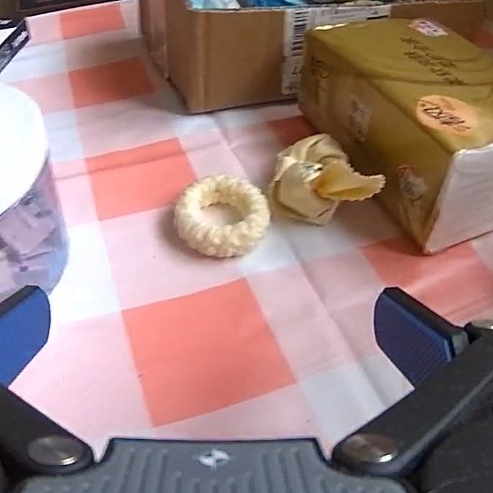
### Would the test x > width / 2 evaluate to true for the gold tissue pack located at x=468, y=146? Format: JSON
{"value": "yes"}

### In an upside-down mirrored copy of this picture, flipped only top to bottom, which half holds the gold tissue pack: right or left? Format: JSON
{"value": "right"}

